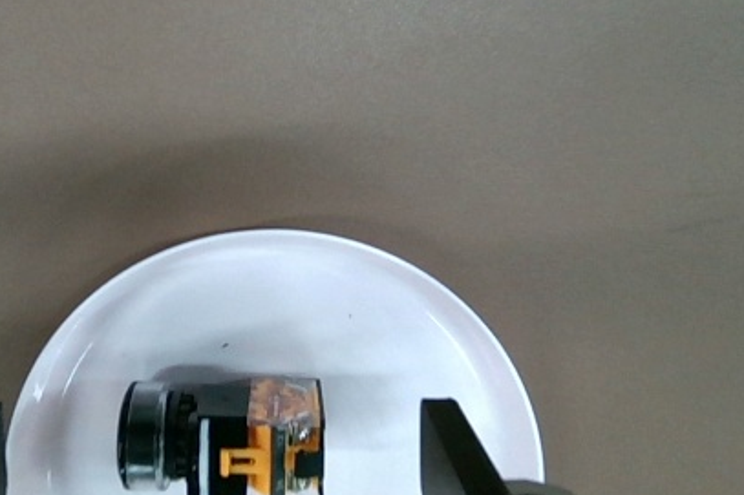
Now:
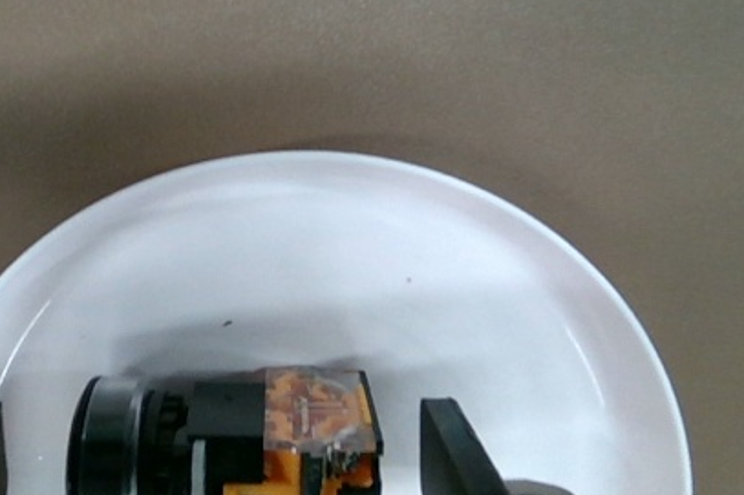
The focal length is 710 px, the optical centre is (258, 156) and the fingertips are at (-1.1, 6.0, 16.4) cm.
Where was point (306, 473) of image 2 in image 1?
[274, 442]
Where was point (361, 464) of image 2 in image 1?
[312, 437]
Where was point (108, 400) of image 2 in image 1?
[144, 397]
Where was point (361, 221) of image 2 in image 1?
[320, 276]
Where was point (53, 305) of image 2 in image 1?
[106, 332]
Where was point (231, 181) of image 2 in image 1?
[231, 248]
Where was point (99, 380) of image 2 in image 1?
[137, 384]
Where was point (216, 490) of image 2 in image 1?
[216, 453]
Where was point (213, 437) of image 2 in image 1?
[214, 417]
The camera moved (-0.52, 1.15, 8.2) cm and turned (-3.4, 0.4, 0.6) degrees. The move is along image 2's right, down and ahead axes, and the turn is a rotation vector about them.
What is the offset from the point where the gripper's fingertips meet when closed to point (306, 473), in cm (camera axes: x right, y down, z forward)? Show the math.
Same point in image 1: (274, 442)
Lens distortion: small
Corrected for the turn = (274, 442) rotated by (3.4, -0.4, -0.6) degrees = (271, 394)
Disparity in y = 394 - 473 = -79 px
Pixels from centre = 394 - 156 = 238 px
Depth = (focal length * move down - pixels from centre * move ahead) / disparity = (710 * 1.15 - 238 * 8.2) / (-79) = (816.5 - 1951.6) / (-79) = -1135.1 / (-79) = 14.4 cm
Right of the camera = (x - centre x) * depth / focal length = (306 - 258) * 14.4 / 710 = 1.0 cm
Down from the camera = (y - centre y) * depth / focal length = (473 - 156) * 14.4 / 710 = 6.4 cm
From the fingertips = (right, down, depth) - fingertips = (1.0, 6.4, 14.4) - (-1.1, 6.0, 16.4) = (2.1, 0.4, -2.0) cm
Between the fingers? maybe
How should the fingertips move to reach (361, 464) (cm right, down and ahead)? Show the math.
Same point in image 1: (312, 437)
Lens distortion: small
Corrected for the turn = (312, 437) rotated by (3.4, -0.4, -0.6) degrees = (309, 389)
Disparity in y = 389 - 464 = -75 px
Pixels from centre = 389 - 156 = 233 px
Depth = (focal length * move down - pixels from centre * move ahead) / disparity = (710 * 1.15 - 233 * 8.2) / (-75) = (816.5 - 1910.6) / (-75) = -1094.1 / (-75) = 14.6 cm
Right of the camera = (x - centre x) * depth / focal length = (361 - 258) * 14.6 / 710 = 2.1 cm
Down from the camera = (y - centre y) * depth / focal length = (464 - 156) * 14.6 / 710 = 6.3 cm
From the fingertips = (right, down, depth) - fingertips = (2.1, 6.3, 14.6) - (-1.1, 6.0, 16.4) = (3.2, 0.3, -1.8) cm
Between the fingers? maybe
